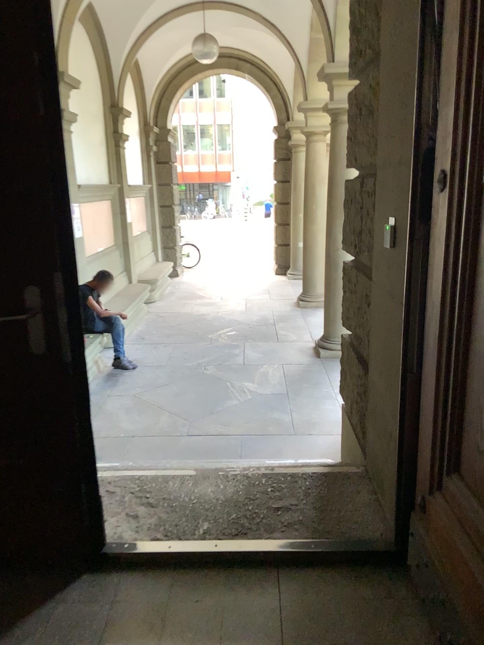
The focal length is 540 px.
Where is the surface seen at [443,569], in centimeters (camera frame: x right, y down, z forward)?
(61, 76, 160)

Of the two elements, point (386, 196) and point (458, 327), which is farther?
point (386, 196)

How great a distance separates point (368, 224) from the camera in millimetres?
2797

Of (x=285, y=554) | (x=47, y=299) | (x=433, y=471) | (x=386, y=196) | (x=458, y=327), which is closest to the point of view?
(x=458, y=327)

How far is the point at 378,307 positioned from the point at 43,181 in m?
1.48

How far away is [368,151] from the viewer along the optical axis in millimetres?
2770

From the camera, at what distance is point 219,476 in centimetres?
266

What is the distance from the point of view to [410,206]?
6.14 ft

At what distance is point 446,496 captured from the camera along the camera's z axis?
63.2 inches

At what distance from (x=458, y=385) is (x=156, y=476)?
168 centimetres

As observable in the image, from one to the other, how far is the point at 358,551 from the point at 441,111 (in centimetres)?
162

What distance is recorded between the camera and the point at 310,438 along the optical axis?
462 centimetres

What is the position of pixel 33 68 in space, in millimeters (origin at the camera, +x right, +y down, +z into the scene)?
(-645, -767, 1662)

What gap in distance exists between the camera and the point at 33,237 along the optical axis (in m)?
1.78

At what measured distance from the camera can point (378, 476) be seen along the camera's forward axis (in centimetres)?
250

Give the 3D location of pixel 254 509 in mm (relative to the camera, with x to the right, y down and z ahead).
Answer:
(61, 862, 2389)

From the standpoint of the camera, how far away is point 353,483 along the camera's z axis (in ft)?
8.40

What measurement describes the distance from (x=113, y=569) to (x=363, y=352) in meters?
1.70

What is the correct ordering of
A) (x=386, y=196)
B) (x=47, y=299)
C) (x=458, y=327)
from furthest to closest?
(x=386, y=196) → (x=47, y=299) → (x=458, y=327)

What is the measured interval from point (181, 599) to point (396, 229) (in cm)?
158

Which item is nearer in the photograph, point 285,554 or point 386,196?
point 285,554

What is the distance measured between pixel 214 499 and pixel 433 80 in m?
1.90

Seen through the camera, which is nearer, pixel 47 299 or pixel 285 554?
pixel 47 299
